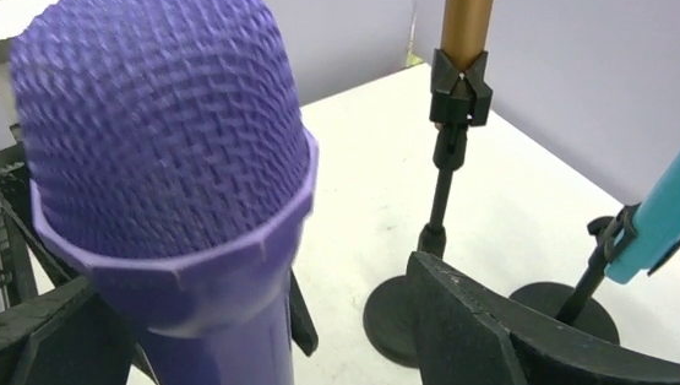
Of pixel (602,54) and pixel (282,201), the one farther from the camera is pixel (602,54).
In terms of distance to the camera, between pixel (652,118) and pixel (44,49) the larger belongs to pixel (652,118).
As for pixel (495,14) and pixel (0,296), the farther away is pixel (495,14).
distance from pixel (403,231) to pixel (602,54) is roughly 0.323 meters
